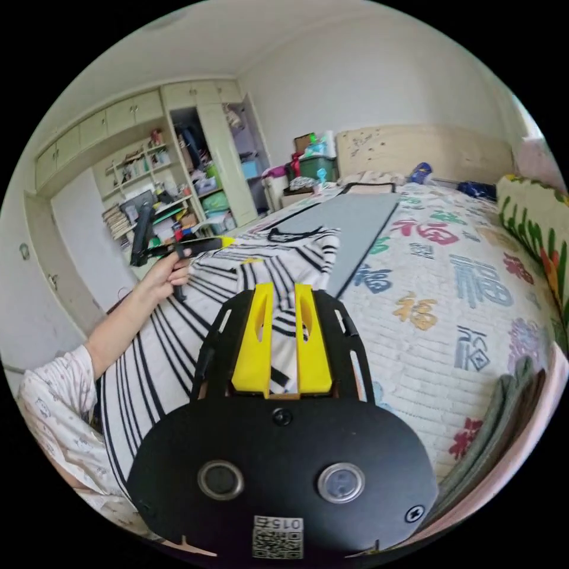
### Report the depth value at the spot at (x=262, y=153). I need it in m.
approx. 3.751 m

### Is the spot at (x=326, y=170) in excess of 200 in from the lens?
no

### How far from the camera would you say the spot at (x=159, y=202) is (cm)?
approx. 318.2 cm

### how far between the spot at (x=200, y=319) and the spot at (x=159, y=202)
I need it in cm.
approx. 444.1 cm

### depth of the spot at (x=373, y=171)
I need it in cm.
approx. 247.3 cm

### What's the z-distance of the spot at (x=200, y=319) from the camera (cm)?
approx. 56.2 cm

